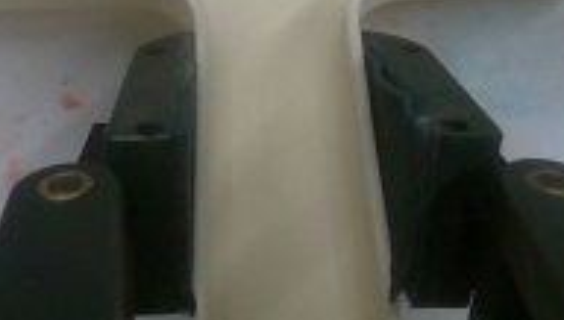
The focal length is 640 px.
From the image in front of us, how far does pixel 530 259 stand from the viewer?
6.4 cm

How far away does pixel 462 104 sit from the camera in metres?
0.08

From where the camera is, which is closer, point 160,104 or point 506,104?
point 160,104

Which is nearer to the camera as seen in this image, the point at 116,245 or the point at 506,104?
the point at 116,245

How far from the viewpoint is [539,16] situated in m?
0.14

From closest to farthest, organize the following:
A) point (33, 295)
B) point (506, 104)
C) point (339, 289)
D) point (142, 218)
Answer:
point (33, 295), point (142, 218), point (339, 289), point (506, 104)

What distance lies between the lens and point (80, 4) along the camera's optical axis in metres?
0.11

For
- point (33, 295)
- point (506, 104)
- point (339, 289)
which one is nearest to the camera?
point (33, 295)

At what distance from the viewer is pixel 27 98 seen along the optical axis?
0.13 metres

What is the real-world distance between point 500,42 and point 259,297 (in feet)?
0.25

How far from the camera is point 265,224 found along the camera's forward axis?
0.333ft

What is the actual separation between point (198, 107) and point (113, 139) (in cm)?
2.3

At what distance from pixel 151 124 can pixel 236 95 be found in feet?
0.11

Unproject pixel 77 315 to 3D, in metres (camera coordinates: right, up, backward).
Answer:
(-0.016, -0.012, -0.049)

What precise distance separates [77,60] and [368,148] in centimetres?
6.8

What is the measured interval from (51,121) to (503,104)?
0.09 meters

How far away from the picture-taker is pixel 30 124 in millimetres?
126

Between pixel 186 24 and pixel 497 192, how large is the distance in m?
0.06

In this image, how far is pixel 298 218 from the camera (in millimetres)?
102

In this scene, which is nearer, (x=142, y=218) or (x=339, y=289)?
(x=142, y=218)

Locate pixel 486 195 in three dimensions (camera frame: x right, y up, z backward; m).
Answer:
(0.024, -0.004, -0.076)

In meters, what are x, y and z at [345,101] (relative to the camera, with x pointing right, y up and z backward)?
(0.010, 0.010, -0.105)

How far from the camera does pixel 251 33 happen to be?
0.11 m
